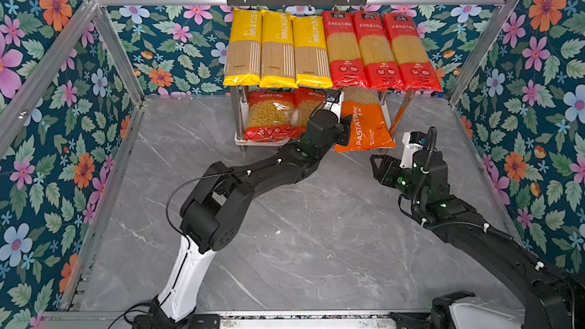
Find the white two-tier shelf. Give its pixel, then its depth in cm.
(239, 139), 103.0 cm
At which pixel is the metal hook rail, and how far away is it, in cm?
(311, 1), 93.3 cm
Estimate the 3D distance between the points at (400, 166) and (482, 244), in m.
0.261
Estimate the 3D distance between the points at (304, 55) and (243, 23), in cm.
20.7
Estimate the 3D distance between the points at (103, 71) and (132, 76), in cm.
13.8
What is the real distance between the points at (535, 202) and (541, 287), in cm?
57.4
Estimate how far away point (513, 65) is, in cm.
95.8
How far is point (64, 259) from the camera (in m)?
0.867
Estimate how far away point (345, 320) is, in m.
0.787
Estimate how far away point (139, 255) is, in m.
0.879
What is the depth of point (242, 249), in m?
0.893
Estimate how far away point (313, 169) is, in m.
0.750
